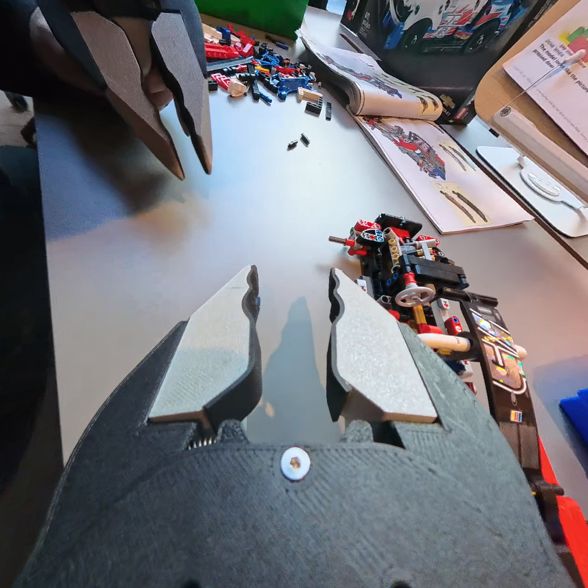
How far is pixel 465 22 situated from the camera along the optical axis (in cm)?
43.9

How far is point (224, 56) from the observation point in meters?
0.363

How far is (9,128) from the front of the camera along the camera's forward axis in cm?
109.8

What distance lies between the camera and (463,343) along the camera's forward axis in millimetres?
133

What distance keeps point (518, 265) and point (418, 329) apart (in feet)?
0.779

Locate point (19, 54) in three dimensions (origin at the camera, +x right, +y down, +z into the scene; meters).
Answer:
(-0.231, -0.202, 0.208)

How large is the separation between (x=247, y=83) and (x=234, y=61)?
0.053 meters

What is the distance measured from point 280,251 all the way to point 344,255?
62 millimetres

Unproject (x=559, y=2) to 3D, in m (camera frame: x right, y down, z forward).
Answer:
(0.356, -0.390, 0.331)

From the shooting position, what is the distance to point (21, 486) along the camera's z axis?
0.543ft

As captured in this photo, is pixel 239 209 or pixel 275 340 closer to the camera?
pixel 275 340

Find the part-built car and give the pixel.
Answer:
[426, 286]

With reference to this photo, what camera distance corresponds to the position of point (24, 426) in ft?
0.568

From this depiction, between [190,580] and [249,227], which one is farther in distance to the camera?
[249,227]

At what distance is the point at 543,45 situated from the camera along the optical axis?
1.120ft

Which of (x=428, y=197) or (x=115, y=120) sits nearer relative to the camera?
(x=115, y=120)

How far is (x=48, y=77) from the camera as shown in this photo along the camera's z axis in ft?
0.738

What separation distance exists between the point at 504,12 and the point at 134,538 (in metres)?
0.699
